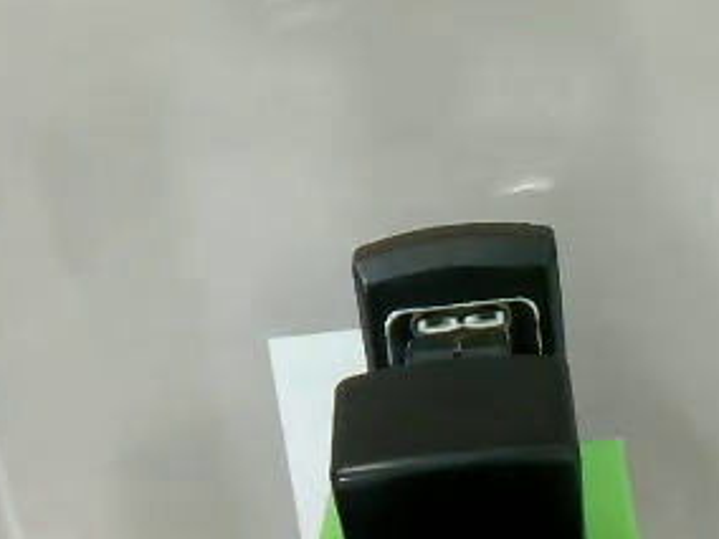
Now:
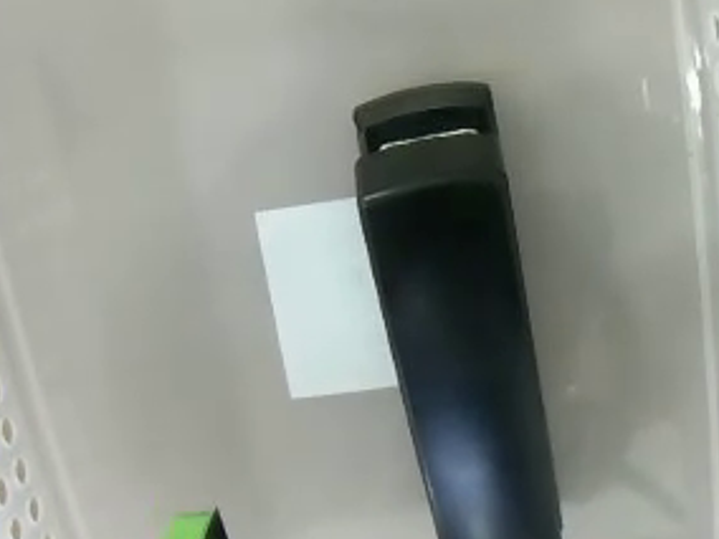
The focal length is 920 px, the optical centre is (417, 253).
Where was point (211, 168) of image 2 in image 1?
[219, 286]
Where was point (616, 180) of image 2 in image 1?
[694, 313]
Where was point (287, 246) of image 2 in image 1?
[303, 374]
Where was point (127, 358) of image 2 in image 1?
[117, 499]
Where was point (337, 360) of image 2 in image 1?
hidden
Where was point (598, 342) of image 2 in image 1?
[667, 501]
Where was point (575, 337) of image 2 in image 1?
[641, 495]
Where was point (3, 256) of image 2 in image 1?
out of view
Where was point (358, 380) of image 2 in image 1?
hidden
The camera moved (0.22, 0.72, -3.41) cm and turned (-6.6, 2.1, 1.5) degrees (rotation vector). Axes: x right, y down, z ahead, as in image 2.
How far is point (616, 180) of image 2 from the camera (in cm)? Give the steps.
Match in image 1: (694, 313)
Lens distortion: too large to triangulate
Depth by eye ≈ 22.2 cm
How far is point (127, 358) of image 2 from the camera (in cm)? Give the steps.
Match in image 1: (117, 499)
Lens distortion: too large to triangulate
Depth by eye ≈ 23.2 cm
